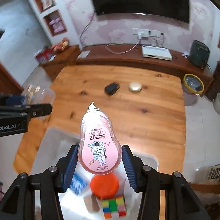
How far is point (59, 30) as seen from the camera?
1081 millimetres

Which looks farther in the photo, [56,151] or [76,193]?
[56,151]

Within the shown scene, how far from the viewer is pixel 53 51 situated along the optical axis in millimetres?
1141

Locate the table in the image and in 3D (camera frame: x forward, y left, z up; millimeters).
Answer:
(133, 104), at (383, -85, 20)

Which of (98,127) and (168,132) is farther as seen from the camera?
(168,132)

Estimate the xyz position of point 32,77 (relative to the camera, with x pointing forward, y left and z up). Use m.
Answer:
(1.911, 1.723, 0.776)

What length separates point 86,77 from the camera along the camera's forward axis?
50.2cm

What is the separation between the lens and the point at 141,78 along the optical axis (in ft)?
1.474

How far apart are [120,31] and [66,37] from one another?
27.90 inches

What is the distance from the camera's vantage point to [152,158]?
0.203 metres

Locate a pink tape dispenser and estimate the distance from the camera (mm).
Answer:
(99, 146), 99 mm

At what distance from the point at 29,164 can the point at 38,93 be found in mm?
365

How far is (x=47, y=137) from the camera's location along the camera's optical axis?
0.901 ft

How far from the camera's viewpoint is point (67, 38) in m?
1.160

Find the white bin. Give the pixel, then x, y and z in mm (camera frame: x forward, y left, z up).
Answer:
(149, 159), at (216, -93, -110)

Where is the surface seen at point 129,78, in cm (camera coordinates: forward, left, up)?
(45.7, -8.7, 13.9)

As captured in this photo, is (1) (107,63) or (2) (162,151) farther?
(1) (107,63)

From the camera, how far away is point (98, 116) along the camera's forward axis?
0.109 metres

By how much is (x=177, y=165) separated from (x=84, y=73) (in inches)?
21.83

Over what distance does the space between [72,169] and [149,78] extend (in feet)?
1.503
